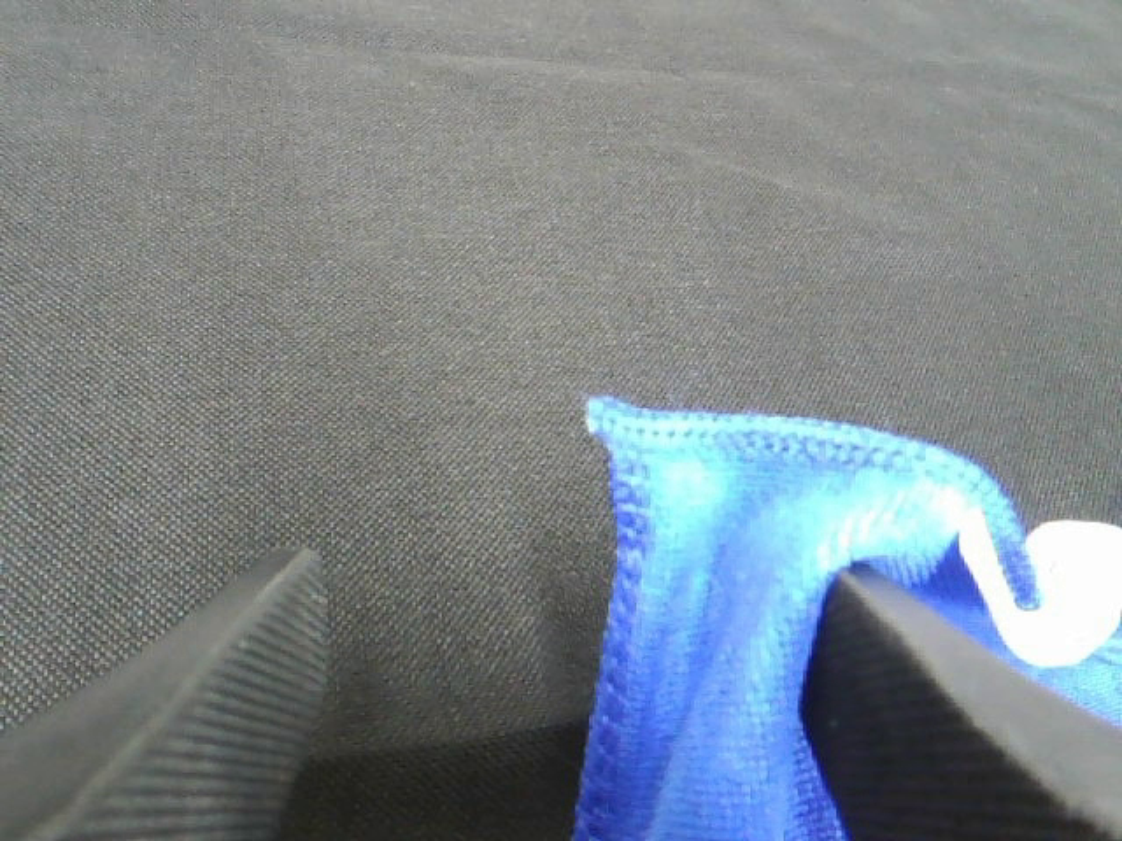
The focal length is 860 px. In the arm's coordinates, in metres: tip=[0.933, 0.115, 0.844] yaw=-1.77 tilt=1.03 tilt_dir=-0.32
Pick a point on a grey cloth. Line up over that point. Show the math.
Grey cloth: at (337, 249)
Going straight down, the gripper lands at: (461, 788)
Error right in the image ≈ -0.053 m
Error up in the image ≈ 0.168 m
Image right, in the arm's axes = (cos(yaw), sin(yaw)) = (cos(-1.77), sin(-1.77)) = (-0.198, -0.980)
Image up, in the arm's axes = (-sin(yaw), cos(yaw)) = (0.980, -0.198)
Move = error right · image right + error up · image up = -0.053 · (-0.198, -0.980) + 0.168 · (0.980, -0.198) = (0.175, 0.019) m
New position = tip + move = (0.933, 0.115) + (0.175, 0.019) = (1.108, 0.134) m
Distance to move = √(0.175² + 0.019²) = 0.176 m
Lined up before moving (within 0.02 m)? 0.176 ≥ 0.02, so no
